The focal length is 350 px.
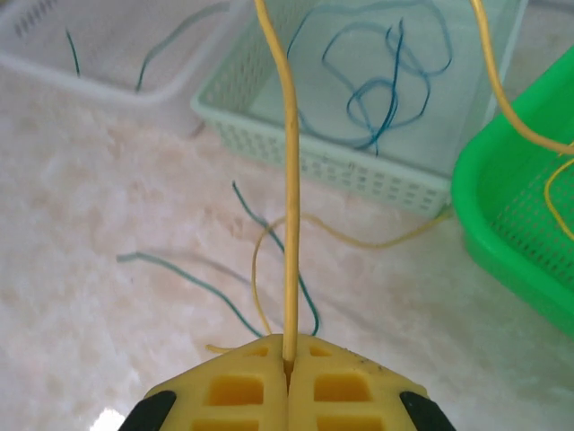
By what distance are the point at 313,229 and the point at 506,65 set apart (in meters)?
0.221

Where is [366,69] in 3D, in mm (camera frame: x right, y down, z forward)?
(95, -180, 423)

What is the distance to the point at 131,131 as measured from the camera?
16.96 inches

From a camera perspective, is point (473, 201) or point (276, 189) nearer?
point (473, 201)

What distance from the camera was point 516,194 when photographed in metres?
0.331

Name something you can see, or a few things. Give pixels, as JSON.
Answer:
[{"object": "yellow cable", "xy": [289, 180]}]

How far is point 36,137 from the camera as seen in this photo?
0.446m

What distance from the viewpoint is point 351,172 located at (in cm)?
31.3

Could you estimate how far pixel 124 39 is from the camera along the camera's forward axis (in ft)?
1.623

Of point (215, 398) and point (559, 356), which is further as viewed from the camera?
point (559, 356)

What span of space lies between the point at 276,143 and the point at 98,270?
0.727 ft

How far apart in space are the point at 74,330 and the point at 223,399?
0.328 meters

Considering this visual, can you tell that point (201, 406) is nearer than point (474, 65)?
Yes

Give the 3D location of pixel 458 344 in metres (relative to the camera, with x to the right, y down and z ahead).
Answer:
(0.141, 0.103, 0.288)

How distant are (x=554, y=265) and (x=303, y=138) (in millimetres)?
242

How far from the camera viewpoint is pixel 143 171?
0.402 meters

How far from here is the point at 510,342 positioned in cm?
28.3

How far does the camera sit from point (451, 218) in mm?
334
